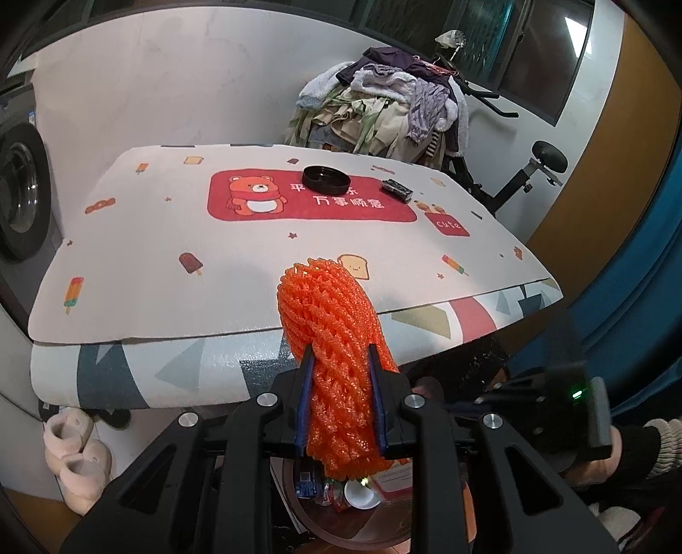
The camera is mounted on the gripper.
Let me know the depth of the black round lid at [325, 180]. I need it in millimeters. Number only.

484

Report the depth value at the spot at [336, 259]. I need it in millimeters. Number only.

338

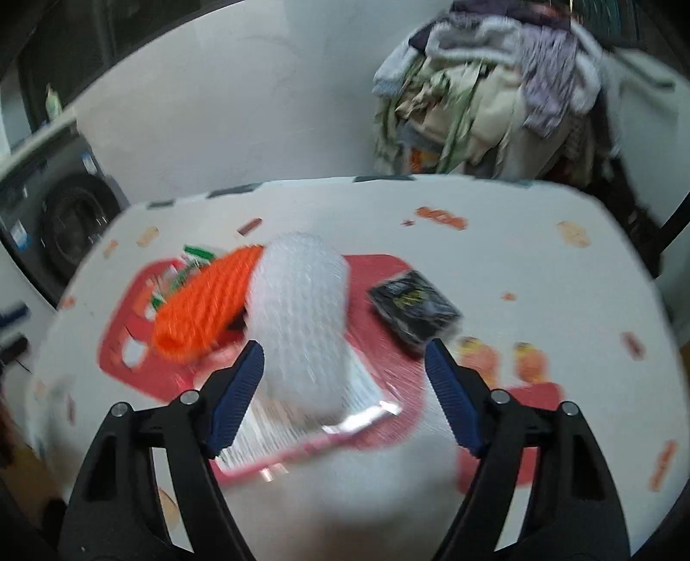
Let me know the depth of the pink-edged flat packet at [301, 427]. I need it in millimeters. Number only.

150

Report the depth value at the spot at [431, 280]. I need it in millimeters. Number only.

231

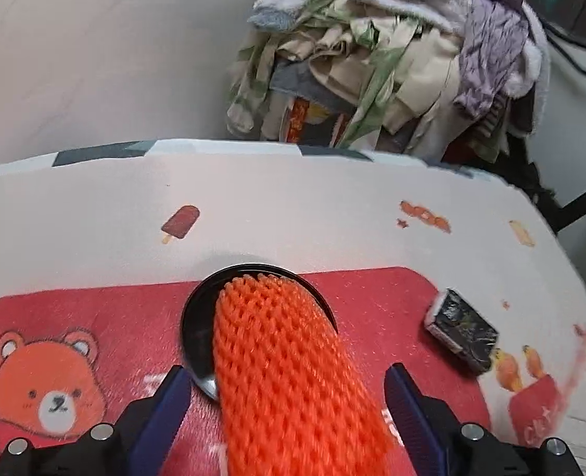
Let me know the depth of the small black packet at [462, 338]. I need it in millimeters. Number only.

202

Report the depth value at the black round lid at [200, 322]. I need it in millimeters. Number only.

169

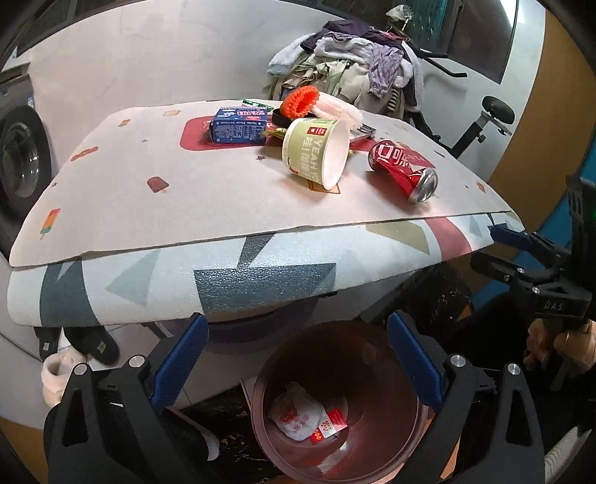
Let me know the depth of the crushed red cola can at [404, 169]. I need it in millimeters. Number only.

266

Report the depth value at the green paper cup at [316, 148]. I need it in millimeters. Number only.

218

